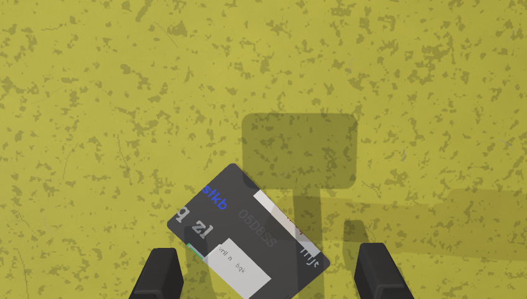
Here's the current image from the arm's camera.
**Find the offset of point column 368, row 91 from the fingertip point, expressed in the gripper frame.**
right 5.6 cm, up 6.1 cm and forward 6.2 cm

**Find the offset of point column 353, row 2 from the fingertip point, expressed in the gripper frame.**
right 4.5 cm, up 10.3 cm and forward 7.6 cm

**Need to know: does aligning with the card at column 247, row 238 require a leftward move of the jaws? Yes or no?**
yes

**Relative to the hand, does point column 441, row 227 fall on the left or right?**
right

**From the fingertips, how far forward (along the gripper axis) is the card at column 247, row 238?**
3.2 cm

**Along the direction of approach, how far does point column 441, row 227 lie ahead of the tips?**
3.8 cm

